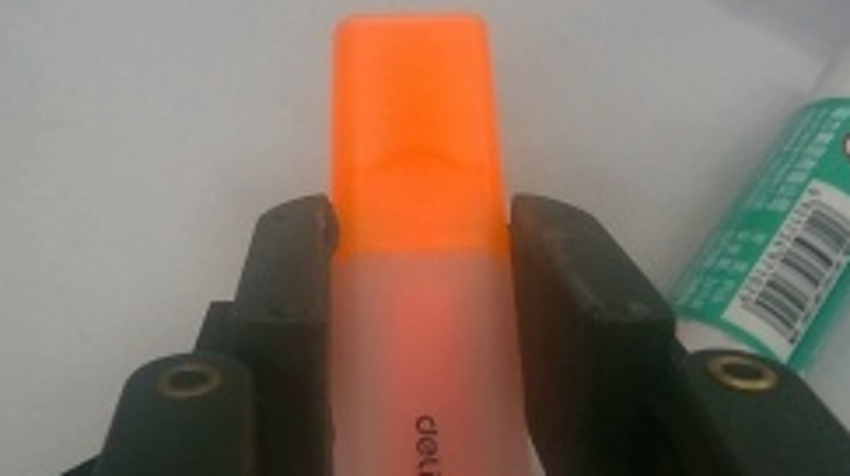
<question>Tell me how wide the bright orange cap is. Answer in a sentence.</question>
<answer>It's about 0.9 inches across.</answer>
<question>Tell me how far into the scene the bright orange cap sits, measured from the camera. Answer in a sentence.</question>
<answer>Its depth is about 4.1 inches.</answer>
